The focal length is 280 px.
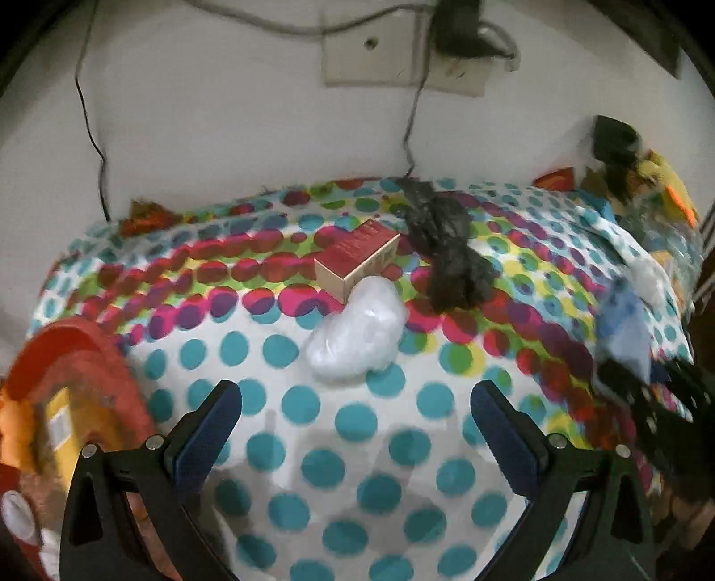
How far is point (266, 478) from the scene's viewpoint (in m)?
0.13

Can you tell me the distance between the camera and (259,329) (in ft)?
0.60

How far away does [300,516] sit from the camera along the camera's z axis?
0.12 meters

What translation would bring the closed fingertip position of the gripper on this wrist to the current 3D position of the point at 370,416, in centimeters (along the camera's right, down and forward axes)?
(0.8, 3.2, 2.2)

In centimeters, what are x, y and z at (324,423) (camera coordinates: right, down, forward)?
(-1.9, 7.0, 15.0)

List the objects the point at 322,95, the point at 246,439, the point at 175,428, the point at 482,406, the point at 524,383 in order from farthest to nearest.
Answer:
1. the point at 322,95
2. the point at 524,383
3. the point at 246,439
4. the point at 482,406
5. the point at 175,428

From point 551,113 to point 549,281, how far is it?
239 millimetres

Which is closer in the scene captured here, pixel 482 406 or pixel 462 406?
pixel 482 406

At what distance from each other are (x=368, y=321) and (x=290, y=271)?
9.7cm

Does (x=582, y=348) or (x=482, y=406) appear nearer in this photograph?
(x=482, y=406)

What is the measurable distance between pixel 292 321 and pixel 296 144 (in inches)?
7.30

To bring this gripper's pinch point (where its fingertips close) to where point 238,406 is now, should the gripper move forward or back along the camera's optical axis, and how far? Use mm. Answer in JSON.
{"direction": "back", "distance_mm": 30}

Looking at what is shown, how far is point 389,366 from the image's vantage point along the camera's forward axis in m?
0.17

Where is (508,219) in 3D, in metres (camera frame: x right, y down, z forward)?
(0.171, -0.094, 0.267)

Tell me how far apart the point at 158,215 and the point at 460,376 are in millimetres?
346

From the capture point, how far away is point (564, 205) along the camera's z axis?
11.90 inches

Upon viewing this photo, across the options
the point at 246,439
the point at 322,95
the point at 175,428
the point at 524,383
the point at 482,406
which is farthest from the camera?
the point at 322,95

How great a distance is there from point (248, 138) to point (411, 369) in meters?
0.26

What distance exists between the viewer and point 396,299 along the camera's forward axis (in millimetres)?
159

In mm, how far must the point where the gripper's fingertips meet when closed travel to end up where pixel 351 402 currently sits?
37

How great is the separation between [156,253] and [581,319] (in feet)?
1.39

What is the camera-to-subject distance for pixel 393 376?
0.551ft

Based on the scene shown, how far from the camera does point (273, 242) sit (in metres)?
0.23

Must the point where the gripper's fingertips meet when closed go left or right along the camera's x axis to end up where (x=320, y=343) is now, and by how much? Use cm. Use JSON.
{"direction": "left", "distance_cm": 1.9}

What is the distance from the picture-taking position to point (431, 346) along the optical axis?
180mm

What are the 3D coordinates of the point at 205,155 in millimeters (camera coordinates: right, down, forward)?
(-158, -154, 226)

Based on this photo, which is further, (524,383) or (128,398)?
(524,383)
